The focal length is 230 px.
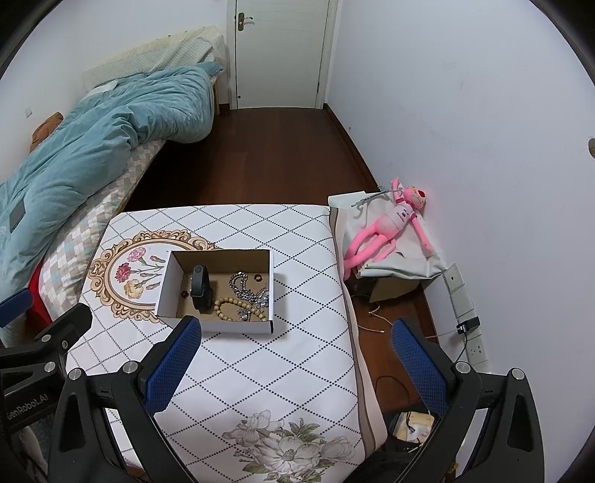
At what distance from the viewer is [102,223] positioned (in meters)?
0.46

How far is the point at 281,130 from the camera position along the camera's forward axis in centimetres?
161.9

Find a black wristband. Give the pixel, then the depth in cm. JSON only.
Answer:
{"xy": [201, 288], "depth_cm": 33.5}

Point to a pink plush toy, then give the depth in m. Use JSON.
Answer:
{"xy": [391, 227], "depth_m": 0.787}

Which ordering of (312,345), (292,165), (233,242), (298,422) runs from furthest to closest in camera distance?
1. (292,165)
2. (233,242)
3. (312,345)
4. (298,422)

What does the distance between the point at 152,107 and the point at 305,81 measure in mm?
1637

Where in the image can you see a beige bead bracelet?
(231, 308)

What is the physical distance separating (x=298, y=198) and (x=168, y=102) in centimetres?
84.2

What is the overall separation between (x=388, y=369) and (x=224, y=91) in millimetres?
2391

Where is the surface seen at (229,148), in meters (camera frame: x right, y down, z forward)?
(-0.458, -0.719, 1.425)

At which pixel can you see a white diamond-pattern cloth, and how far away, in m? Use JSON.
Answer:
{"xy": [260, 372], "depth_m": 0.315}

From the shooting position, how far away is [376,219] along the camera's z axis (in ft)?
2.78

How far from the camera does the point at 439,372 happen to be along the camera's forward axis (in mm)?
62

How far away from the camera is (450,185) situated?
1.991 feet

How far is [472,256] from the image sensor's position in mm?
545

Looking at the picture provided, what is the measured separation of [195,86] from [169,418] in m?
1.52

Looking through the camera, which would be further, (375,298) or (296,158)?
(296,158)

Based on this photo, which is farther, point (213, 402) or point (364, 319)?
point (364, 319)

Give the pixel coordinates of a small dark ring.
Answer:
(257,277)

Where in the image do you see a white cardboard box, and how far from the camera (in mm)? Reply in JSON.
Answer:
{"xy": [167, 290], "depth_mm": 326}

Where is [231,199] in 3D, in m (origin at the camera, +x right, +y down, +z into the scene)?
(-0.334, -0.277, 1.144)

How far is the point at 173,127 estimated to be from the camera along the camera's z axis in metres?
0.75

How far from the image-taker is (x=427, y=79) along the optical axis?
56.2cm
